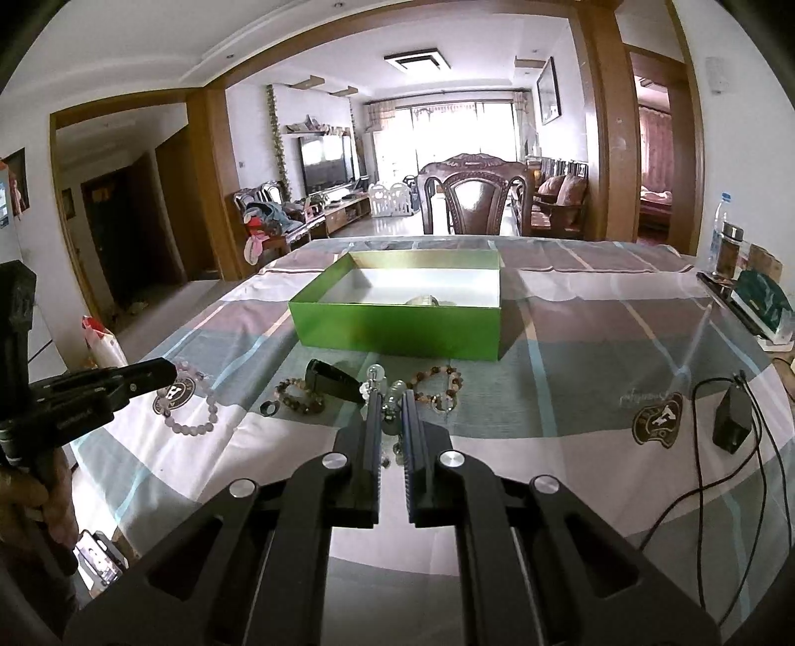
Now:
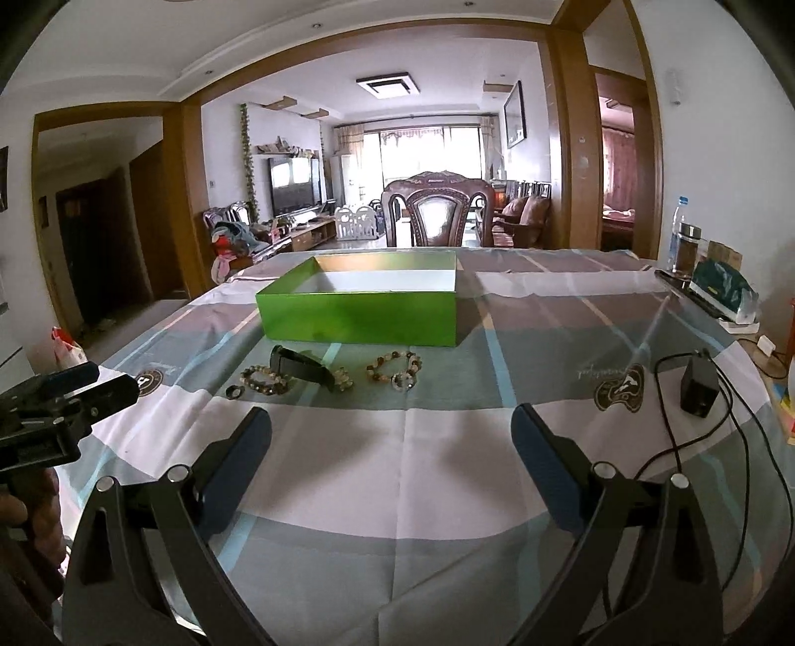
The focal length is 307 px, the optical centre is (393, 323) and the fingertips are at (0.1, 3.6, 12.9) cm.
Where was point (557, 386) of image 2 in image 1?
[598, 413]
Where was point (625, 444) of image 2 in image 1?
[655, 485]
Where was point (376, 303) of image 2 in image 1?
[415, 313]
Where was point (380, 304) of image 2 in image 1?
[419, 314]
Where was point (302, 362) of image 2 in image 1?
[338, 379]
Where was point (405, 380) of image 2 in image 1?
[445, 402]
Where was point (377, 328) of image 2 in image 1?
[416, 336]
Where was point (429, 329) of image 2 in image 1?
[471, 340]
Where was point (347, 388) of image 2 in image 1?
[385, 409]
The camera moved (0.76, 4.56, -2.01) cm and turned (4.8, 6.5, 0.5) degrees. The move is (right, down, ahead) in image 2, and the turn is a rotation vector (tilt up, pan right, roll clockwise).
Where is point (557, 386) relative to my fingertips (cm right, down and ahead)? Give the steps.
Match in image 1: (598, 413)
Lens distortion: too large to triangulate
Depth ≈ 28.6 cm
Right of the camera ≈ 17.4 cm
Down from the camera ≈ 6.7 cm
Offset = (right, down, depth) - fingertips = (17.4, 6.7, 28.6) - (0.1, 3.6, 12.9) = (17.3, 3.1, 15.7) cm
Between the fingers? no
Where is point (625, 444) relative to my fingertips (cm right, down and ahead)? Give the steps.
Match in image 1: (655, 485)
Lens distortion: too large to triangulate
Depth ≈ 19.7 cm
Right of the camera ≈ 20.7 cm
Down from the camera ≈ 10.8 cm
Offset = (right, down, depth) - fingertips = (20.7, 10.8, 19.7) - (0.1, 3.6, 12.9) = (20.6, 7.2, 6.8) cm
Between the fingers? no
